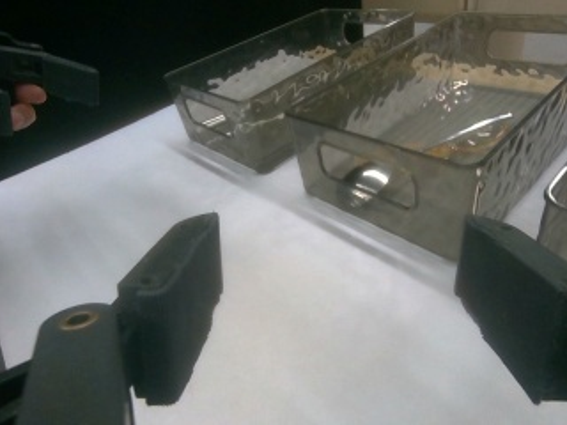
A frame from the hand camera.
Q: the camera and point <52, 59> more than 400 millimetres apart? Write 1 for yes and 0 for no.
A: 0
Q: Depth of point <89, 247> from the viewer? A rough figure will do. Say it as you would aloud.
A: three hundred forty-four millimetres
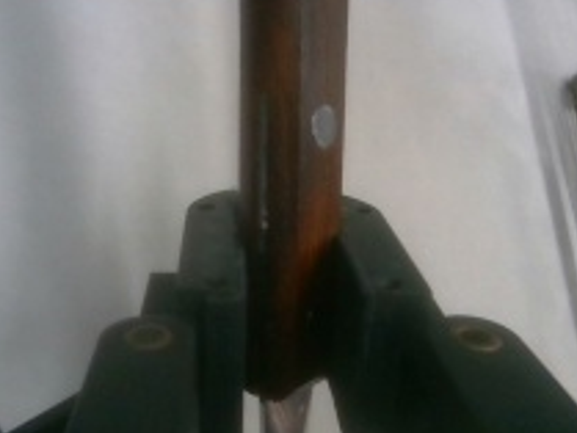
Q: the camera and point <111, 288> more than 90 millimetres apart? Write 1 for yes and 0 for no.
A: 1
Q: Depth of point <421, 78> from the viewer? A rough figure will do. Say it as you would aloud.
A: one hundred ninety-three millimetres
